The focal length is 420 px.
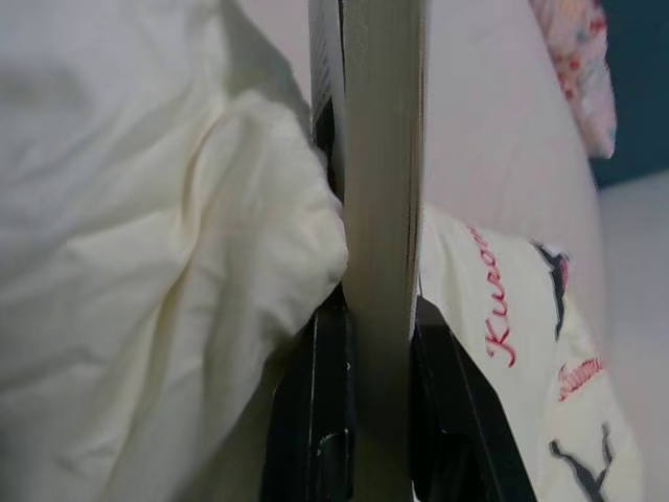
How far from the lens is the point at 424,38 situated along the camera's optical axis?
7.3 cm

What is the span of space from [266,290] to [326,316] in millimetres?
12

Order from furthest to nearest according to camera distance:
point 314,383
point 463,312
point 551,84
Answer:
1. point 551,84
2. point 463,312
3. point 314,383

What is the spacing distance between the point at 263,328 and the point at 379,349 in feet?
0.072

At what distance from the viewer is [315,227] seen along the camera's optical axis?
3.26 inches

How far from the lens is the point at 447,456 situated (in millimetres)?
68

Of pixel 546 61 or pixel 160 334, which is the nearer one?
pixel 160 334

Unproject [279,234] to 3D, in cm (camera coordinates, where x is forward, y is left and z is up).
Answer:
(8.2, 1.1, 0.2)

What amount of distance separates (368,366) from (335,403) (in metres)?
0.015

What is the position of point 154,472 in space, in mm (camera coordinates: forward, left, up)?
(75, 32, -41)

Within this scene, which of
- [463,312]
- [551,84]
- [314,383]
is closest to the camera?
[314,383]

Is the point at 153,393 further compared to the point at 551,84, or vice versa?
the point at 551,84

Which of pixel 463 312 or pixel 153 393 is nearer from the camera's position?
pixel 153 393

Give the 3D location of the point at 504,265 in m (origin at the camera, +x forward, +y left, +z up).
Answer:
(0.223, -0.089, -0.011)

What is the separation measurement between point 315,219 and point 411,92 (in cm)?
2.9

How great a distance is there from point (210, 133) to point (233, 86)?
24 mm

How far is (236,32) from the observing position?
0.423ft

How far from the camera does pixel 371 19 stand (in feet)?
0.253

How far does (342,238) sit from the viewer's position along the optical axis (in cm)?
8.2

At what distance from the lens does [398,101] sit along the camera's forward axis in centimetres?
7.6

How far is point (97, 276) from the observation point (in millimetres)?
73

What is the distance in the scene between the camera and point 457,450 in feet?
0.220

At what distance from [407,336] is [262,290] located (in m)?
0.028
